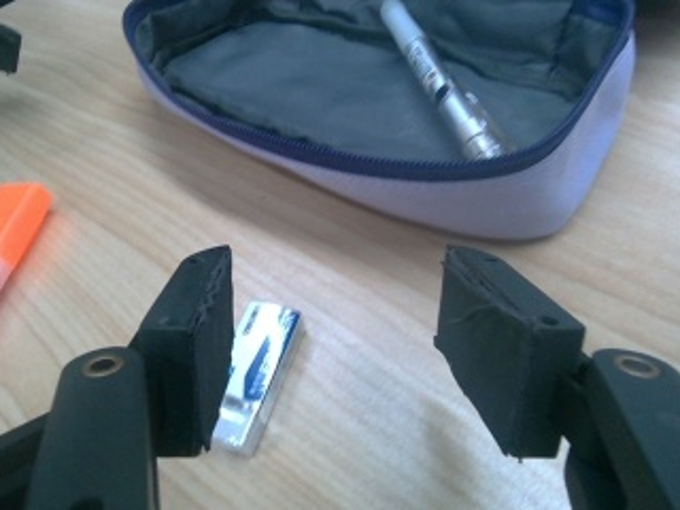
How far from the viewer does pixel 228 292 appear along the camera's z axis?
9.1 cm

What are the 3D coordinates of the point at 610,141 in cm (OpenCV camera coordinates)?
(9.7, -4.1, 17.5)

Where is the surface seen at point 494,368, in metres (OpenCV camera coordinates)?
(0.026, 0.019, 0.081)

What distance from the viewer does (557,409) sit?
74 millimetres

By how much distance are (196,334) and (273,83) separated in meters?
0.186

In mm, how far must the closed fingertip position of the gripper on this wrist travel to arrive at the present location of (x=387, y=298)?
46

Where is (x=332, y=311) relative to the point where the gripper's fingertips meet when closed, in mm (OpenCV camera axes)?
(-1, 12, 41)

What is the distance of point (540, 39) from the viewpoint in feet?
0.675

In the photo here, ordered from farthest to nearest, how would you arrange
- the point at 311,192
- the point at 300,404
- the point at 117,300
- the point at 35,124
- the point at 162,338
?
1. the point at 35,124
2. the point at 311,192
3. the point at 117,300
4. the point at 300,404
5. the point at 162,338

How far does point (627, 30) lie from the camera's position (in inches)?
6.30

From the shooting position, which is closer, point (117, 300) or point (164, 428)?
point (164, 428)

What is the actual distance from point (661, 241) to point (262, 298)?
0.433 ft

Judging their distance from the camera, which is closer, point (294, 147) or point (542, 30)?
point (294, 147)

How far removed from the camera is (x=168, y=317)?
0.070m

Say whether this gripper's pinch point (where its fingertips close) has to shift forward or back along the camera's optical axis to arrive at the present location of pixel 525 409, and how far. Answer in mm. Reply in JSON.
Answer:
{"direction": "back", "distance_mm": 37}

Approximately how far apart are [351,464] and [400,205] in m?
0.081

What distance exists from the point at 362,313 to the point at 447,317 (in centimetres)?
5.6

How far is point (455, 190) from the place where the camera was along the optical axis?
0.139 m

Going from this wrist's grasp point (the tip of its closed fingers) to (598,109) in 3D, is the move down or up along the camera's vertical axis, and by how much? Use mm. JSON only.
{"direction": "up", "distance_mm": 53}

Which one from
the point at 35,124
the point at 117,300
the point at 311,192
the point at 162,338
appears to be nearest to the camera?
the point at 162,338

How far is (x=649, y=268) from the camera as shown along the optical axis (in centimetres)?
15.2

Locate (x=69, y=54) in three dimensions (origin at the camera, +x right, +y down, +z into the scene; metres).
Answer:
(-0.187, -0.139, 0.302)

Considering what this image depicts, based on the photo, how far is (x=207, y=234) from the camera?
0.597ft

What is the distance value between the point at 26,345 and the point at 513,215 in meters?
0.174

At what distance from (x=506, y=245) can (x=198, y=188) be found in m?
0.127

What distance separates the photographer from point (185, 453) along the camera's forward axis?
7.3cm
